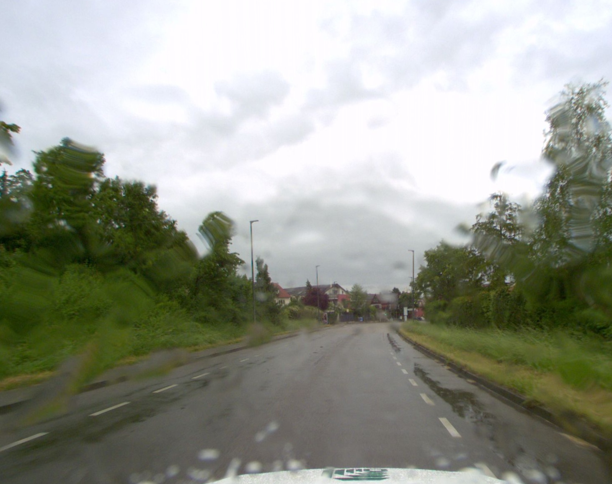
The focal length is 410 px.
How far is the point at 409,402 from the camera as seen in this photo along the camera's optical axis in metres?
6.68

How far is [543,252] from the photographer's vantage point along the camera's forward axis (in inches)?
560

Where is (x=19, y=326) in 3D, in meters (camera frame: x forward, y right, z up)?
(12.69, -8.37, -2.57)

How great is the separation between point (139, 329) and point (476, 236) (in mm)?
28517

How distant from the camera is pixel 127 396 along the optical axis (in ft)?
26.1

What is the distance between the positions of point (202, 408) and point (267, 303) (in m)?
32.1

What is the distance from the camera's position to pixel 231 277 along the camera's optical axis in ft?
108

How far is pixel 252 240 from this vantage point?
2978cm

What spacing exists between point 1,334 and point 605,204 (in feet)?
62.1

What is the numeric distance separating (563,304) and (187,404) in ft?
45.6

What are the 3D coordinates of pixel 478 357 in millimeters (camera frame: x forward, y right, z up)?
(11085, 5069, -3293)

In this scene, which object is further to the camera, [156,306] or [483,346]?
[156,306]

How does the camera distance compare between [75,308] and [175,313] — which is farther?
[175,313]

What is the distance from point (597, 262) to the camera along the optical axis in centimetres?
1577

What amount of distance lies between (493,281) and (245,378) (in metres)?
25.5

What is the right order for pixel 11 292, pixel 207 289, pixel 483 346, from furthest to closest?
pixel 207 289, pixel 11 292, pixel 483 346

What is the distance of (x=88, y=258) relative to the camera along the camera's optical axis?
26669mm

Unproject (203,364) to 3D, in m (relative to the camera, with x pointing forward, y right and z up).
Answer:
(13.37, -3.34, -4.01)

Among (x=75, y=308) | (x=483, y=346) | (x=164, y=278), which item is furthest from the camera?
(x=164, y=278)

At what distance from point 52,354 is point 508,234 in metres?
32.5

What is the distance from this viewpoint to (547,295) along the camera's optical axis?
16071 mm

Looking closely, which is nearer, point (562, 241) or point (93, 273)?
point (562, 241)

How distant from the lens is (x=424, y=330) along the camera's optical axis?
25325 millimetres
